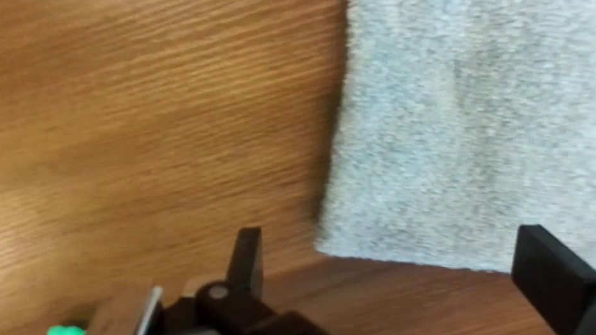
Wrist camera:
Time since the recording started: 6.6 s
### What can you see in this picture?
A pale blue-grey cloth on a brown wooden surface, black gripper parts at the edges, and a bit of something green at the bottom left.

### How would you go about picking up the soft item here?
Pinch an edge or corner of the cloth between the gripper's fingers and lift it gently.

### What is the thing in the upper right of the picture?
It is a light blue-grey cloth with a fuzzy, towel-like texture.

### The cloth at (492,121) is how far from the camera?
20.6 centimeters

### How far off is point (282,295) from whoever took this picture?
24.7 centimeters

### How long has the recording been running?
6.6 seconds

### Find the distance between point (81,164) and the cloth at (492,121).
18.9 centimeters

